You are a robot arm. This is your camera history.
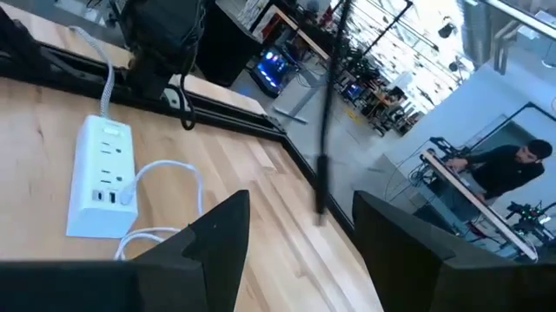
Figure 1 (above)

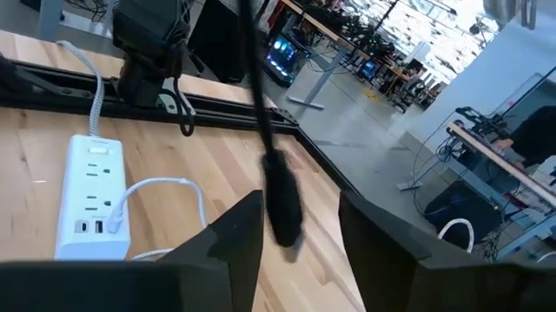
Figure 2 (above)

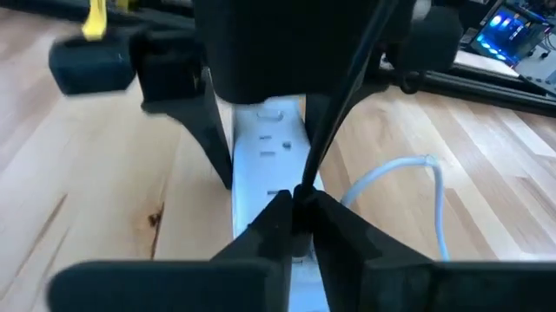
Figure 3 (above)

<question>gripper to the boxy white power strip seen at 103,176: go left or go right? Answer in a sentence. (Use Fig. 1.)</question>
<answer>The side of the gripper that the boxy white power strip seen at 103,176 is on is the left.</answer>
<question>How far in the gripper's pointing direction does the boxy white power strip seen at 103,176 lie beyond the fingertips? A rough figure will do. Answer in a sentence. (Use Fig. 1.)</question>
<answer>The remaining forward travel before the fingers are even with the boxy white power strip seen at 103,176 is 14 cm.</answer>
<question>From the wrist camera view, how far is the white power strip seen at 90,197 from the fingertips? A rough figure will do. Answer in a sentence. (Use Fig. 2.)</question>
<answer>From the fingertips, the distance to the white power strip seen at 90,197 comes to 22 cm.</answer>
